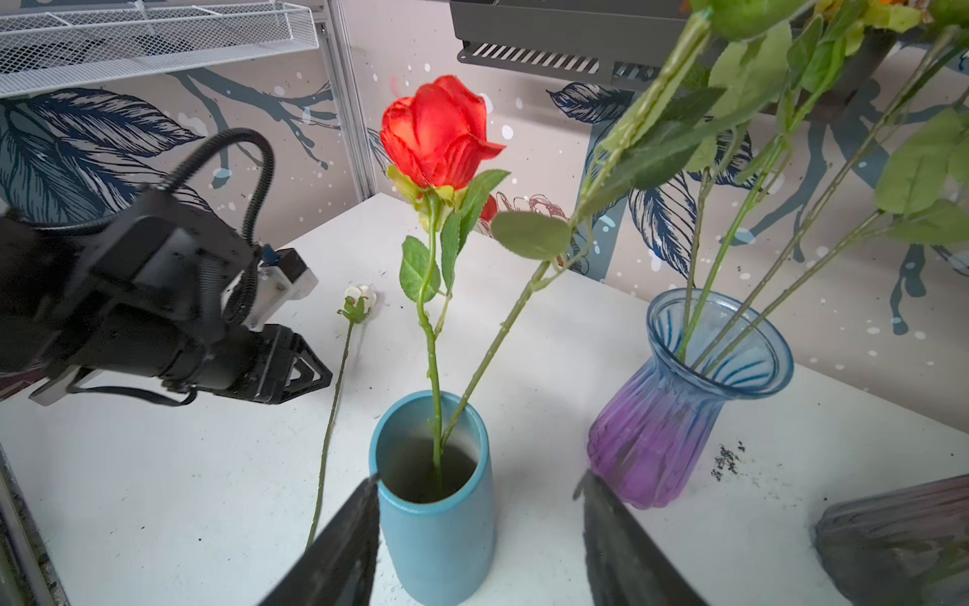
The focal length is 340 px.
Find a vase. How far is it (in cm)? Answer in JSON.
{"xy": [651, 430], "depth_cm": 30.7}
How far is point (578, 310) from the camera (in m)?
0.588
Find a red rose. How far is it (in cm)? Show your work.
Pixel: (432, 135)
Edge pixels: (394, 164), (486, 111)
Size in the image = sqrt((486 - 394)**2 + (164 - 111)**2) = 106 px
Physical size ~ 5.8 cm
Depth = focal length * physical size / size in the image = 340 * 5.8 / 106 = 18.6 cm
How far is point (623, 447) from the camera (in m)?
0.340
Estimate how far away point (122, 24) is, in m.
0.448
